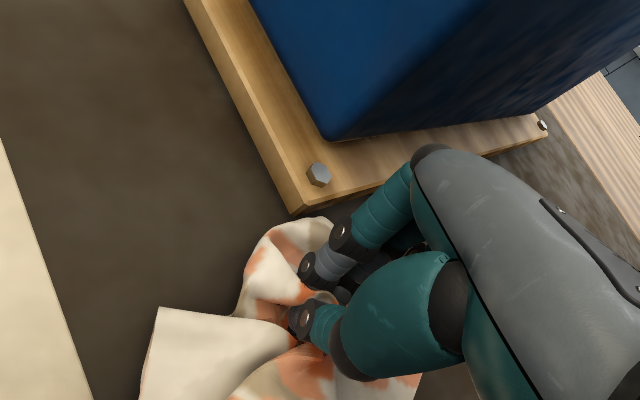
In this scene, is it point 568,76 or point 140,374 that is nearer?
point 140,374

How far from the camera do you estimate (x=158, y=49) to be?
22.4cm

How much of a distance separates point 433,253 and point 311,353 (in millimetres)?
85

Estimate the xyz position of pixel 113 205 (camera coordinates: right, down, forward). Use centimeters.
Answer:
(-8.6, 0.2, 17.0)

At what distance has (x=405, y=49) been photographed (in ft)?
0.624

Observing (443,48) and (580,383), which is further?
(443,48)

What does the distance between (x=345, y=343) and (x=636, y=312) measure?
0.238 feet

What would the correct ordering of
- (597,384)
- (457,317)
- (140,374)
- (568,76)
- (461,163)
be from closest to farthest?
(597,384) < (457,317) < (461,163) < (140,374) < (568,76)

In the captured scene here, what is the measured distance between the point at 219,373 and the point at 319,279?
5.5 centimetres

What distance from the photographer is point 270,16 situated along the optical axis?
24.6cm

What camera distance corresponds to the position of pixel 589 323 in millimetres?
70

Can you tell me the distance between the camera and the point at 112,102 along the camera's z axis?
0.631 ft

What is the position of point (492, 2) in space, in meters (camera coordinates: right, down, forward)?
(0.071, -0.081, 0.169)

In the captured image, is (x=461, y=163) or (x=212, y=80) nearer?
(x=461, y=163)

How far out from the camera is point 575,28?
25.8cm

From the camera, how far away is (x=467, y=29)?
0.182 meters

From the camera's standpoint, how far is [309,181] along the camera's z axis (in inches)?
8.67

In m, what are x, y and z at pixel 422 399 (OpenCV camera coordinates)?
(0.055, 0.107, 0.220)

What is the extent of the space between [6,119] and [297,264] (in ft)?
0.451

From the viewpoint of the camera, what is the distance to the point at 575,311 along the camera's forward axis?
0.237 feet

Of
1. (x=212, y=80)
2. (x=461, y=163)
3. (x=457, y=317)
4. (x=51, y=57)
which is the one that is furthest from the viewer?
(x=212, y=80)

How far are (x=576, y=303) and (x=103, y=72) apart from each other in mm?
210

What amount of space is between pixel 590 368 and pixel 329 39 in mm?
194
